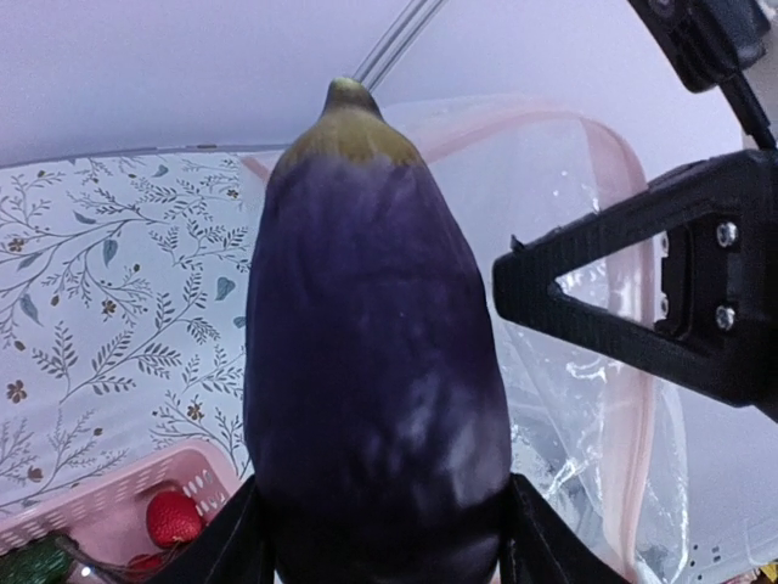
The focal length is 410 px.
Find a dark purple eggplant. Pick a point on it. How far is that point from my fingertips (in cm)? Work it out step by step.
Where the fingertips would meet: pixel (386, 496), depth ≈ 9.4 cm
Dark purple eggplant: pixel (372, 365), depth ≈ 7.2 cm
Forward = object depth - fingertip depth = 7.2 - 9.4 = -2.2 cm
Right of the fingertips ≈ -0.3 cm
Down from the fingertips ≈ -3.8 cm
Straight-line distance = √(forward² + right² + down²) = √((-2.2)² + (-0.3)² + (-3.8)²) = 4.4 cm
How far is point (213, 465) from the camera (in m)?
0.20
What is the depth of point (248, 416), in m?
0.08
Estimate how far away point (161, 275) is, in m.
0.34
